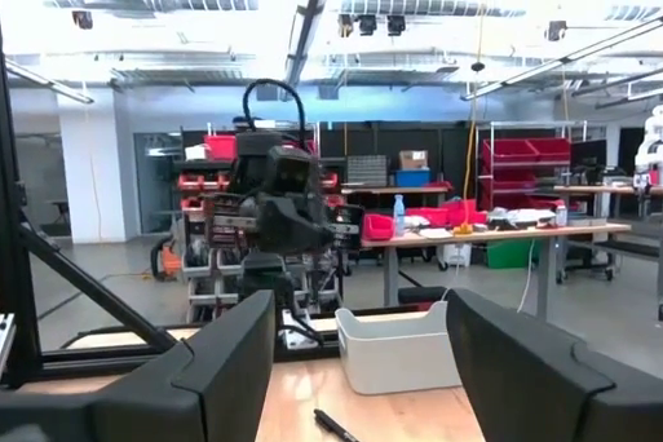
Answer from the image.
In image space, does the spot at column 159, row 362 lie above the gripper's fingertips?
no
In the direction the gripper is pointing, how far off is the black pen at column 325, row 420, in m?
0.289 m
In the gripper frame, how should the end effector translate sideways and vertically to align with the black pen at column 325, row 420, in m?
left 0.005 m / down 0.324 m
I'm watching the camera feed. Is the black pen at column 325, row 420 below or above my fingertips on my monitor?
below
